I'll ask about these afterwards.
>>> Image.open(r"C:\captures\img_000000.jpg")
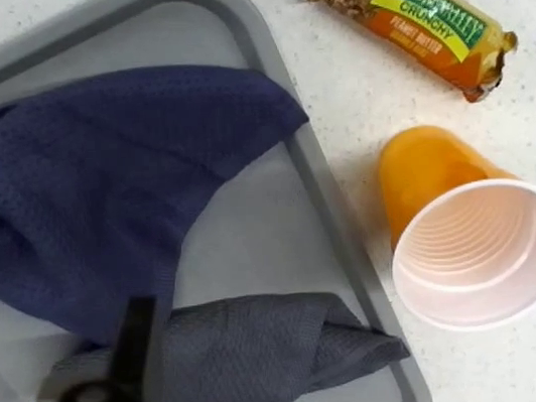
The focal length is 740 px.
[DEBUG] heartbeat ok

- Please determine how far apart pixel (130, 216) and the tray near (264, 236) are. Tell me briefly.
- Close to 9.6 centimetres.
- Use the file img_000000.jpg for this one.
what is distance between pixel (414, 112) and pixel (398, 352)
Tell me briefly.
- The distance is about 17.6 centimetres.
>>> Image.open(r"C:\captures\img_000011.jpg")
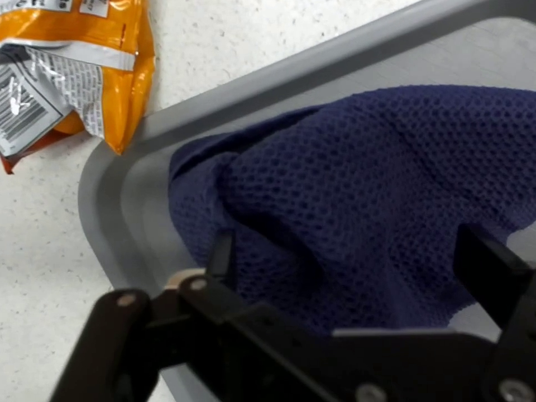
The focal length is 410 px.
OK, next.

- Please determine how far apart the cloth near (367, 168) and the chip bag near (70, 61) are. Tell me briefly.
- They're about 14.9 centimetres apart.
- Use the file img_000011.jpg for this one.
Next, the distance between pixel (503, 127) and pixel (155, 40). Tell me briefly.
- Close to 19.0 centimetres.
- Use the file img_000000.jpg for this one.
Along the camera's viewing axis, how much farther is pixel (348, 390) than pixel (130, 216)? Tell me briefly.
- The gap is 11.4 centimetres.
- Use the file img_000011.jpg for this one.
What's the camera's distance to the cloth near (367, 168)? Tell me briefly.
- Maybe 17.8 centimetres.
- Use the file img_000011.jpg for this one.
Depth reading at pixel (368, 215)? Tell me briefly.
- 17.5 centimetres or so.
